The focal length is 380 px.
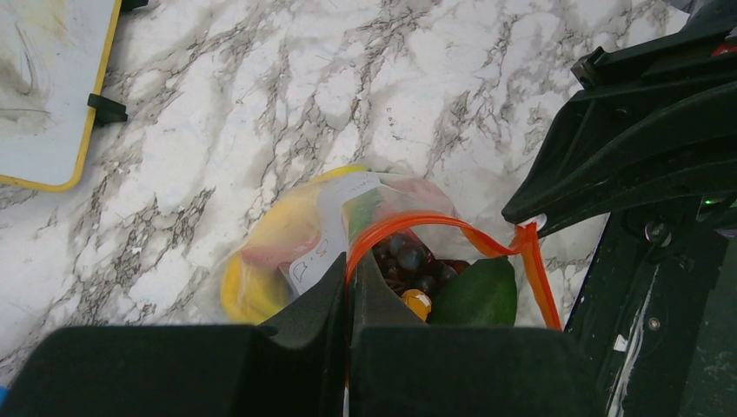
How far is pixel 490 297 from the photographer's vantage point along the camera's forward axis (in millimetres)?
235

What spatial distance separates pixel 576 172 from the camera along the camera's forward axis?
193 mm

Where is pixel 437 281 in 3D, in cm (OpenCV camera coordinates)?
(4.6, 4.7, 26.4)

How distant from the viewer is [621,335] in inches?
14.87

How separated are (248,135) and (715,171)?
376mm

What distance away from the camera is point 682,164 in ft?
0.555

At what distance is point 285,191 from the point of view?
389 millimetres

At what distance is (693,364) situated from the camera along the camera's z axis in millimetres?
373

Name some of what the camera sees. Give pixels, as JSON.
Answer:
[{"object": "zipper strip", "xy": [418, 220]}]

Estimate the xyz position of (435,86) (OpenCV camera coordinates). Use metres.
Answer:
(0.075, -0.150, 0.444)

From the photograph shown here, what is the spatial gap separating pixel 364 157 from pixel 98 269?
0.278 m

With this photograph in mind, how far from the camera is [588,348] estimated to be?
1.219 feet

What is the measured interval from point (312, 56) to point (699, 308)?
0.504m

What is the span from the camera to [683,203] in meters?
0.418

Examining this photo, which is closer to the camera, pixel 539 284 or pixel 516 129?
pixel 539 284

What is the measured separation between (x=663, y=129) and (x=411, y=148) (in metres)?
0.271

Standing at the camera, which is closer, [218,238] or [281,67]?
[218,238]
